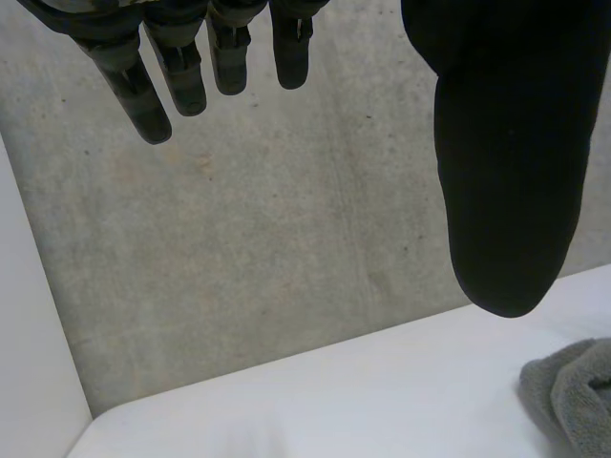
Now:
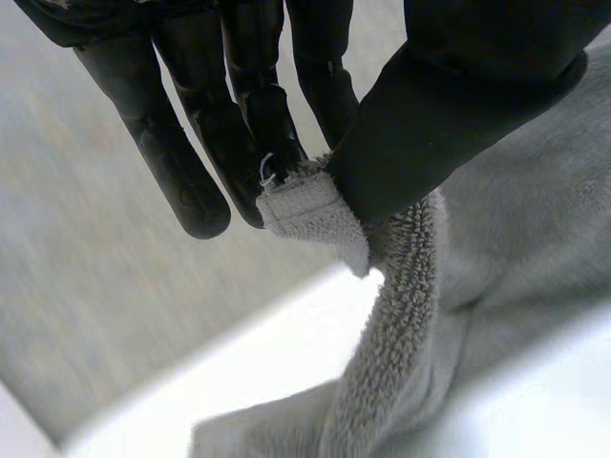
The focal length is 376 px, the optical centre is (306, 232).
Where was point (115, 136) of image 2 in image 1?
[217, 175]
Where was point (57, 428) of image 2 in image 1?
[95, 405]
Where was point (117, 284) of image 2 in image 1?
[180, 296]
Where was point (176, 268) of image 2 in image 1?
[231, 296]
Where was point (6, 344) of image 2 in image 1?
[82, 319]
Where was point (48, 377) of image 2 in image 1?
[103, 355]
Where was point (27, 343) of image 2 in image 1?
[97, 322]
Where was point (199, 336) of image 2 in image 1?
[232, 360]
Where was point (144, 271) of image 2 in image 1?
[205, 291]
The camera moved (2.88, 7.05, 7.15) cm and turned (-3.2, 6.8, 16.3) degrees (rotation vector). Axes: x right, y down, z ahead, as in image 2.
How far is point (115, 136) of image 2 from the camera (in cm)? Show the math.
Match in image 1: (217, 175)
Lens distortion: small
With the camera's turn undone = (217, 175) rotated by (3.2, -6.8, -16.3) degrees = (152, 186)
Disparity in y = 186 - 136 = 50 px
Pixels from centre = 186 - 232 = -46 px
Depth = (focal length * move down - pixels from centre * move ahead) / disparity = (376 * 7.05 - (-46) * 7.15) / 50 = (2650.8 - (-328.9)) / 50 = 2979.7 / 50 = 59.6 cm
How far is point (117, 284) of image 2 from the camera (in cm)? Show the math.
Match in image 1: (180, 296)
Lens distortion: small
With the camera's turn undone = (180, 296) rotated by (3.2, -6.8, -16.3) degrees = (152, 317)
Disparity in x = 152 - 117 = 35 px
Pixels from centre = 152 - 306 = -154 px
Depth = (focal length * move right - pixels from centre * move ahead) / disparity = (376 * 2.88 - (-154) * 7.15) / 35 = (1082.88 - (-1101.1)) / 35 = 2183.98 / 35 = 62.4 cm
